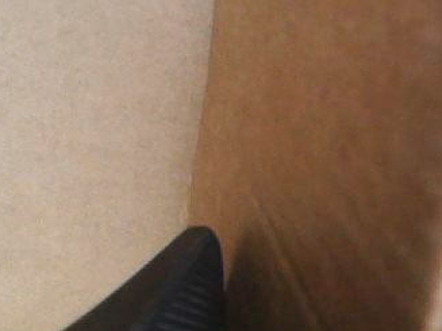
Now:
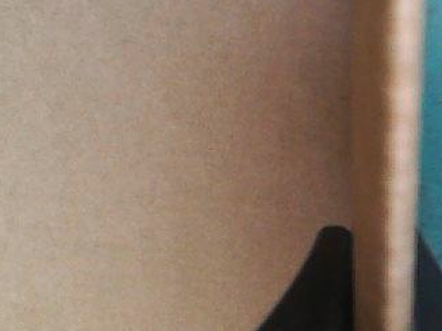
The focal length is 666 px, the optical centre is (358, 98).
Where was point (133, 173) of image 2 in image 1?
[111, 91]
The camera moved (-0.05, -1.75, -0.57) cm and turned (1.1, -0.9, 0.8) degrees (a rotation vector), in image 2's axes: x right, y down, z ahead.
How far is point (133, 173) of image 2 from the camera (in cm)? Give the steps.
Match in image 1: (111, 91)
Lens distortion: small
With the camera's turn undone = (111, 91) rotated by (-1.1, 0.9, -0.8) degrees = (123, 107)
Disparity in y = 107 - 173 = -66 px
Pixels from centre = 107 - 98 = 9 px
Depth = (focal length * move down - pixels from centre * move ahead) / disparity = (666 * (-1.75) - 9 * (-0.57)) / (-66) = (-1165.5 - (-5.13)) / (-66) = -1160.37 / (-66) = 17.6 cm
